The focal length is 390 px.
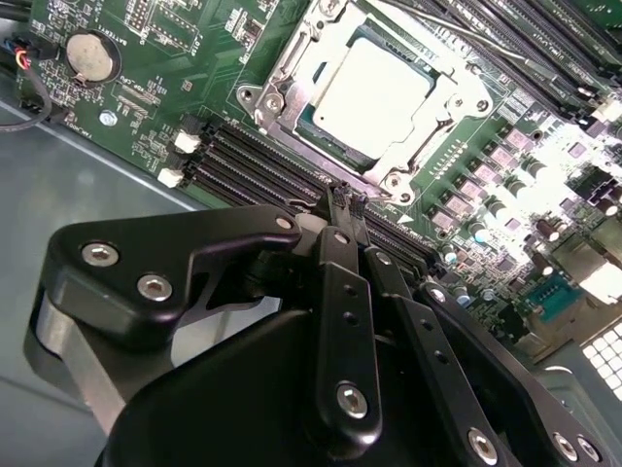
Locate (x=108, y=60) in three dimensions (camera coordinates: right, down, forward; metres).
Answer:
(-0.089, -0.075, 0.168)

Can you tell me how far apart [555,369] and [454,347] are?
0.142 meters

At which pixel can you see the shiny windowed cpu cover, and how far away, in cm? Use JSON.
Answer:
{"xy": [442, 97], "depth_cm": 16.8}

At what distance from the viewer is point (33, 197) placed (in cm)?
20.2

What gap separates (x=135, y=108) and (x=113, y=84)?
14 mm

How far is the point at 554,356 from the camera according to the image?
21.0cm

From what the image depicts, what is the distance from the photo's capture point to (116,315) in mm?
68

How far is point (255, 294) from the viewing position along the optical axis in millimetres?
113

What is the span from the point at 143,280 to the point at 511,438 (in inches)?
3.38

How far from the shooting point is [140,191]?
0.633 ft

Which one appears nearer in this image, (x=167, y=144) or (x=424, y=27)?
(x=424, y=27)

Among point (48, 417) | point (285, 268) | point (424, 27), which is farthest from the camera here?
point (48, 417)

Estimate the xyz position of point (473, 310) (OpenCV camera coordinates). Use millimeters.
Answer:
(101, 50, 237)

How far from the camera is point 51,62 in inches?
6.90

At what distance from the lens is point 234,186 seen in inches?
7.85

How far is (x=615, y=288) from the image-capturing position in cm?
18.8

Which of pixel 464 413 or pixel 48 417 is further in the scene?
pixel 48 417

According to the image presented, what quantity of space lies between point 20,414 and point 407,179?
31.4 cm
